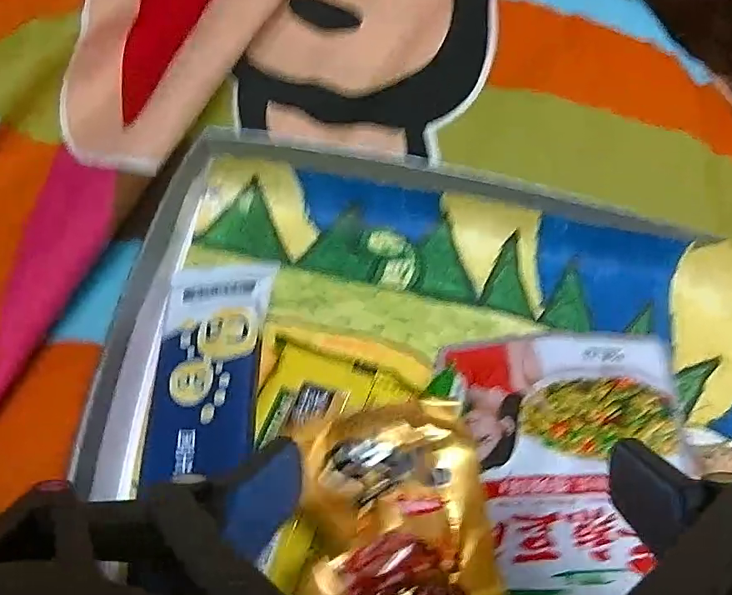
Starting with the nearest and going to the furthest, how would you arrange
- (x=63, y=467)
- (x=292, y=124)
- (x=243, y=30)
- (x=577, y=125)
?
1. (x=63, y=467)
2. (x=243, y=30)
3. (x=292, y=124)
4. (x=577, y=125)

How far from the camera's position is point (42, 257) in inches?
7.80

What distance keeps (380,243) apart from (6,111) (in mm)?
183

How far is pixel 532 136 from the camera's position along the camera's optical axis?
346 mm

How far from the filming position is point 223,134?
0.888 feet

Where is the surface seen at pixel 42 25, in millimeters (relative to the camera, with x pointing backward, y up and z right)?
(-251, 130, -162)

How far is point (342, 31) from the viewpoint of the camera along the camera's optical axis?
0.34 metres

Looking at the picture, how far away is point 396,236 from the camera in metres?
0.29

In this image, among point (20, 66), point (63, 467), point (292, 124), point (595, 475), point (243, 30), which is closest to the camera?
point (63, 467)

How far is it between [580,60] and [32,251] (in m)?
0.35

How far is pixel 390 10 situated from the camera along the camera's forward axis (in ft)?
1.17

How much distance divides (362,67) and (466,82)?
0.06m

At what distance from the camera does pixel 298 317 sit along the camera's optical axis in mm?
244

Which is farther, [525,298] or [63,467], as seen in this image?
[525,298]

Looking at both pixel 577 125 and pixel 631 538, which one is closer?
pixel 631 538

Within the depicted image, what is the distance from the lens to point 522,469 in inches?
7.53

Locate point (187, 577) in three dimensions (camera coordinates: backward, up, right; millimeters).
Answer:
(-72, -36, -24)

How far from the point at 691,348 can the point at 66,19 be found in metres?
0.36

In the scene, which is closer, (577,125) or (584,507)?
(584,507)

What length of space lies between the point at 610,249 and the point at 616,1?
0.25 metres

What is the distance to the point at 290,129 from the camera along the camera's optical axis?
311 millimetres

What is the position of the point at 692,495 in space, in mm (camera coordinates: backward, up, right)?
(-98, -37, 59)

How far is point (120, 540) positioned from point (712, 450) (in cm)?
22.7
